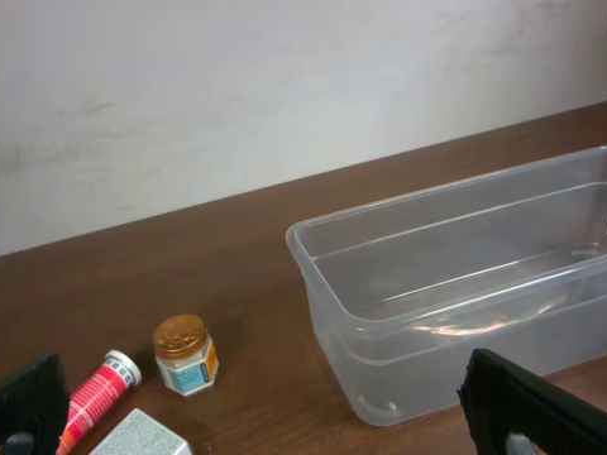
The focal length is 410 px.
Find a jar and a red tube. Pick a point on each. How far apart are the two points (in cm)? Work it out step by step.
Jar: at (182, 340), depth ≈ 29.6 cm
Red tube: at (118, 374), depth ≈ 30.8 cm
Difference across the image ≈ 5.9 cm
Depth difference = 30.8 − 29.6 = 1.2 cm
Distance = √(difference across the image² + depth difference²) = √(5.9² + 1.2²) = 6.0 cm
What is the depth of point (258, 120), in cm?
61.1
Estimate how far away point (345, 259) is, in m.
0.34
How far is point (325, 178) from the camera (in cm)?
65.4
